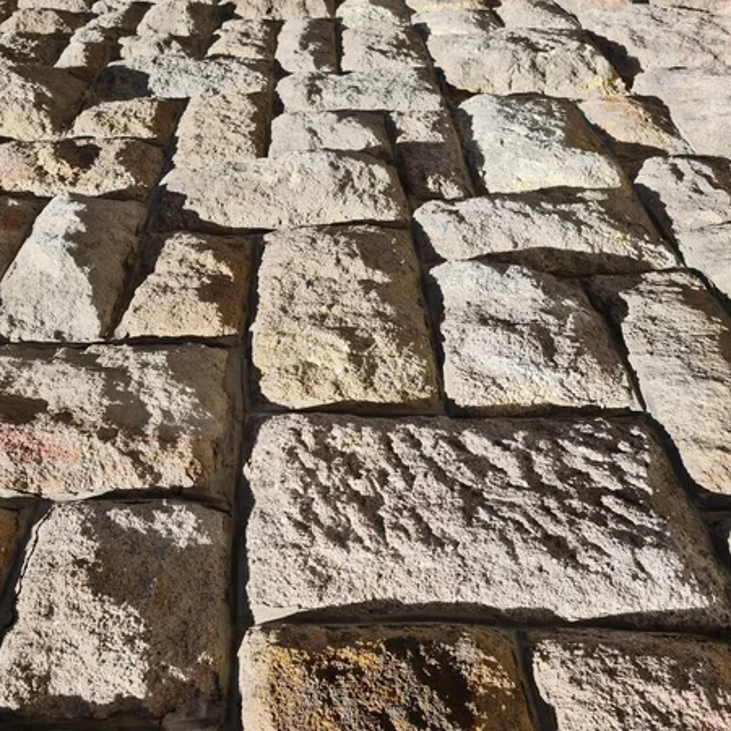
**Compute the real length of the rectangular paving stone at (473, 522). [centimeters]**
Roughly 39.6 centimeters.

**If you measured straight from the cracked stone at (77, 424) to the rectangular paving stone at (473, 522) with a ruler, what would you get? [centimeters]**
About 38.0 centimeters.

**Need depth of the rectangular paving stone at (473, 522) from the camera. [centimeters]**
112.2 centimeters or so.

